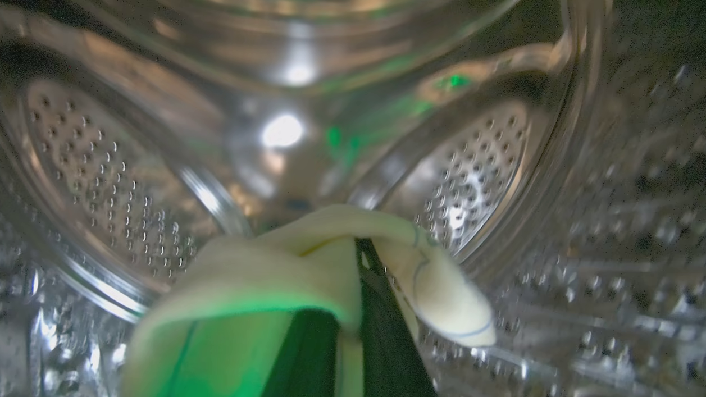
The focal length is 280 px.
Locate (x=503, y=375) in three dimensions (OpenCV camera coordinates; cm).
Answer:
(13.7, 16.1, 24.7)

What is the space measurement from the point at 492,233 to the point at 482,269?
41mm

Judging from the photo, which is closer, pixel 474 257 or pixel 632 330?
pixel 632 330

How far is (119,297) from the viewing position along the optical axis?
282mm

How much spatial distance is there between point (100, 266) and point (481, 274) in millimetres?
397

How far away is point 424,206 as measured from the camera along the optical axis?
27.2 cm

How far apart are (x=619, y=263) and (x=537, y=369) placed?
0.110 metres

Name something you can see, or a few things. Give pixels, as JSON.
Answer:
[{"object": "drum", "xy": [104, 183]}, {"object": "yellow garment", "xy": [273, 273]}]

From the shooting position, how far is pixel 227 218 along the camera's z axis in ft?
0.849

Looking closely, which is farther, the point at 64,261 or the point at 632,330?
the point at 64,261

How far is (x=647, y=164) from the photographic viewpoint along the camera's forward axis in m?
0.182

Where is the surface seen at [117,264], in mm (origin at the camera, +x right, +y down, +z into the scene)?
(-245, 69, 279)

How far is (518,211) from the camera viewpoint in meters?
0.277

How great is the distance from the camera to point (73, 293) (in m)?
0.262

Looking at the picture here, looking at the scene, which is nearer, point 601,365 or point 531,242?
point 601,365

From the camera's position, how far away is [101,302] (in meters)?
0.273

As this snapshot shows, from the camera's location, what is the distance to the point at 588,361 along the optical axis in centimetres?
20.2

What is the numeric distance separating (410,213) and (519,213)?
0.362 feet
